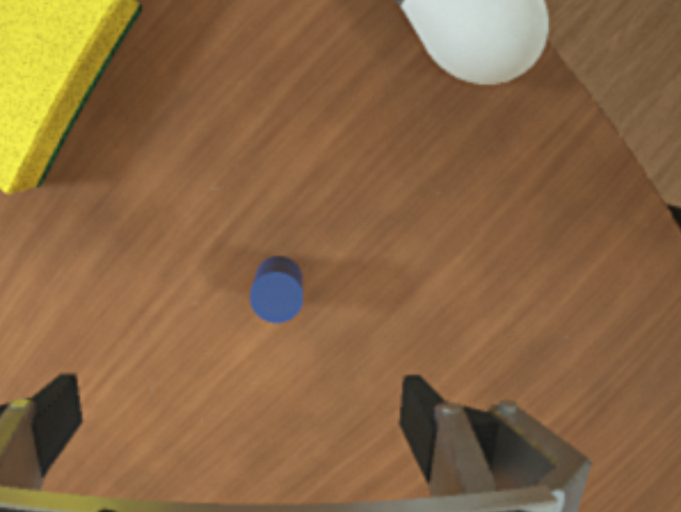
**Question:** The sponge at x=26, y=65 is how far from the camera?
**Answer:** 20 centimetres.

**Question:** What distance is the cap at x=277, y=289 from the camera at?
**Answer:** I'd say 23 centimetres.

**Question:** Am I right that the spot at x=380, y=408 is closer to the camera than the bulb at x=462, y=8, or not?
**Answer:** no

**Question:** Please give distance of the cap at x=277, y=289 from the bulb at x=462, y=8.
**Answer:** 14 centimetres or so.

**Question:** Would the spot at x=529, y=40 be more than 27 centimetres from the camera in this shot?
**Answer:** no

